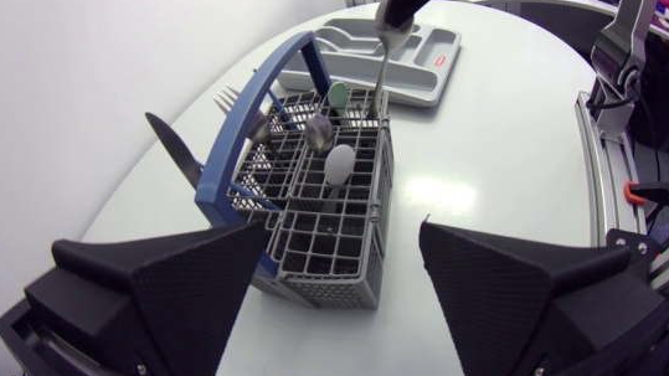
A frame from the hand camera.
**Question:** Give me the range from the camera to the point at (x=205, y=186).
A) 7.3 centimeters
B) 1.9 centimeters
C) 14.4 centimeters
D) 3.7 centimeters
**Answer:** C

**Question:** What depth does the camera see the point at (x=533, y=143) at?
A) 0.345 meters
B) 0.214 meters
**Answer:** A

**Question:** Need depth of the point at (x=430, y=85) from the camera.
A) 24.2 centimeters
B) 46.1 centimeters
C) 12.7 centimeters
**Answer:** B

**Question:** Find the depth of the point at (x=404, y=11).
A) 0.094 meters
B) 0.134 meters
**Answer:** B

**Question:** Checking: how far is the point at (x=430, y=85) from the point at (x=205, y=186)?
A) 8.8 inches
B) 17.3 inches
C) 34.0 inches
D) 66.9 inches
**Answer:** B

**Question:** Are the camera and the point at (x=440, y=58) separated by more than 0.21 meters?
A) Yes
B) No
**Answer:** A

